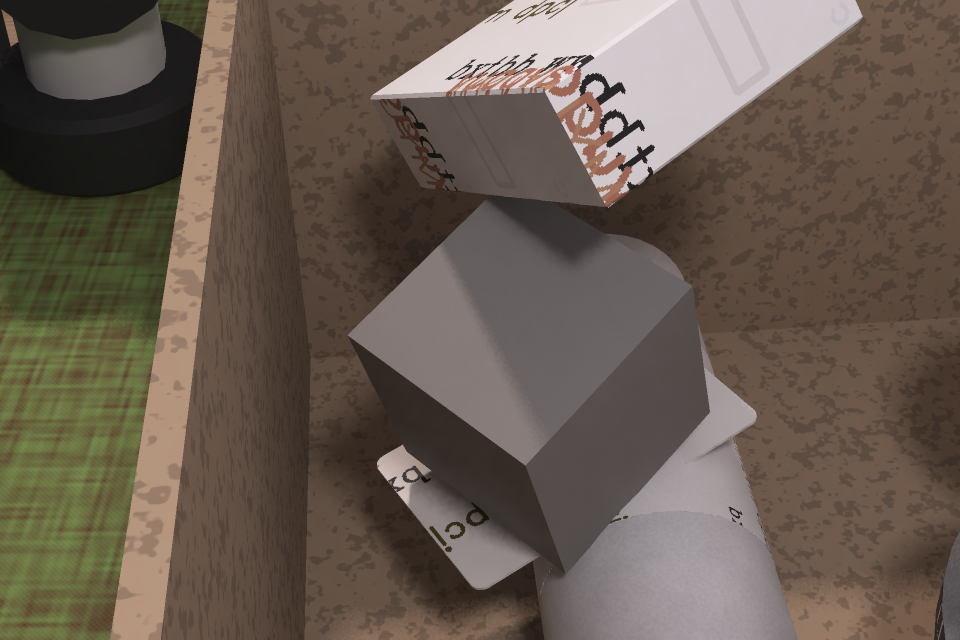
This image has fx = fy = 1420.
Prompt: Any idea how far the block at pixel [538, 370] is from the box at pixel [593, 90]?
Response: 63 mm

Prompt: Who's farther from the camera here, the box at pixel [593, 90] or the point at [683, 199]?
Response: The point at [683, 199]

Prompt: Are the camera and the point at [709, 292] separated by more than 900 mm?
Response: No

